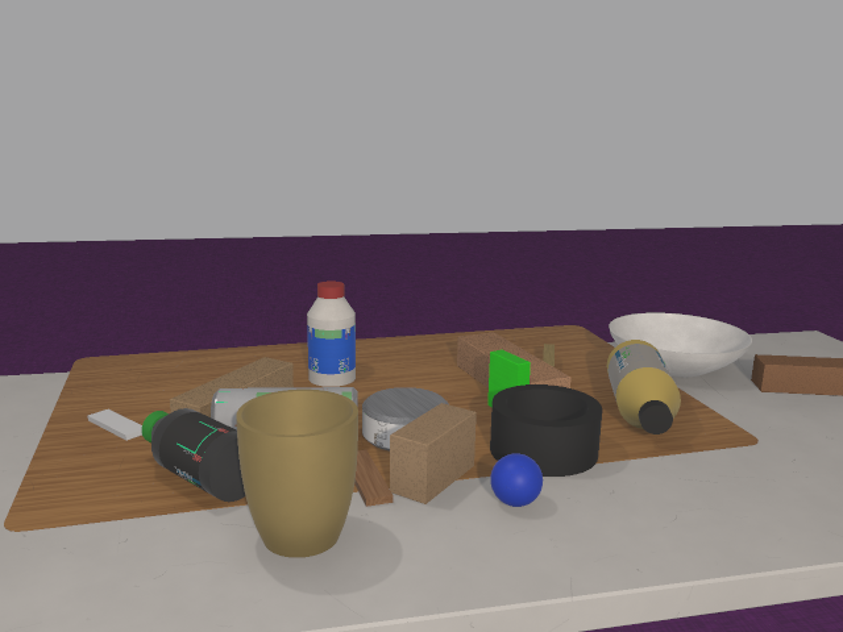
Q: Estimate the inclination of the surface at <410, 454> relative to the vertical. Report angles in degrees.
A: 0
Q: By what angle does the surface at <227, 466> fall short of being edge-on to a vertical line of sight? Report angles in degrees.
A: 0
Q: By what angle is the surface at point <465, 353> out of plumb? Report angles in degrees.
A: 0
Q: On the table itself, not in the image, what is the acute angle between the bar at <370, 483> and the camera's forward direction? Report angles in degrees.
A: 19
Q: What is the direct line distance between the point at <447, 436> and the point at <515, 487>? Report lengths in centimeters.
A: 7.2
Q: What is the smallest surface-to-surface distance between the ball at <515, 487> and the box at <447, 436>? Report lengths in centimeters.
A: 3.8
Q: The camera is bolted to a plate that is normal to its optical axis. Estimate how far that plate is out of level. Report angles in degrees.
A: 74
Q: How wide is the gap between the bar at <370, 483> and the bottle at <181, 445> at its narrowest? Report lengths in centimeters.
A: 7.5
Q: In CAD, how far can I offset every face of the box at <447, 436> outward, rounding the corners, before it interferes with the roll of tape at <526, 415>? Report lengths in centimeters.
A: 2.5
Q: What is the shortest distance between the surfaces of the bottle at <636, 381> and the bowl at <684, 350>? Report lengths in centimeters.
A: 1.2
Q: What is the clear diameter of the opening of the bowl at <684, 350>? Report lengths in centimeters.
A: 16.3
